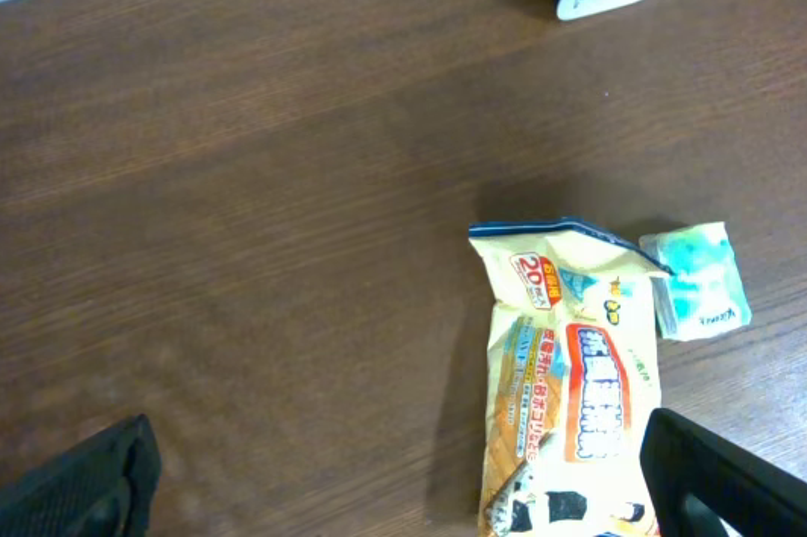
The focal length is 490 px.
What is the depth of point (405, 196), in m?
0.356
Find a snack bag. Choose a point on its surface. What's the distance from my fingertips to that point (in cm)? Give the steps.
Where the fingertips would meet: pixel (399, 439), depth ≈ 9.5 cm
Snack bag: pixel (575, 395), depth ≈ 29.3 cm
Ahead = object depth - fingertip depth = 29.3 - 9.5 = 19.8 cm
Right of the fingertips ≈ 10.3 cm
Down from the fingertips ≈ 4.4 cm
Total distance = √(ahead² + right² + down²) = √(19.8² + 10.3² + 4.4²) = 22.7 cm
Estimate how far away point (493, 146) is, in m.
0.365
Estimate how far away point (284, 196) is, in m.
0.350
